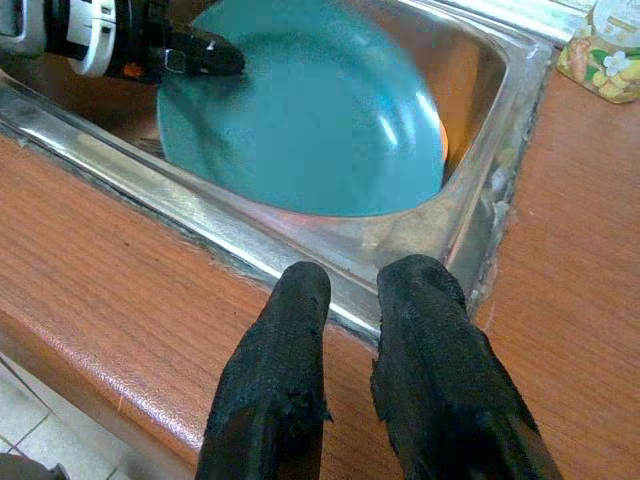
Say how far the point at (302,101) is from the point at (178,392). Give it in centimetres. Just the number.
25

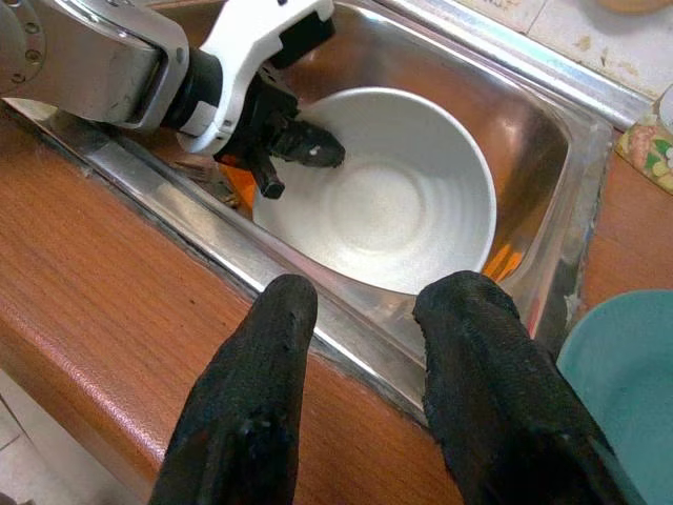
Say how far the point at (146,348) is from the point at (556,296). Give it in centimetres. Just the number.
20

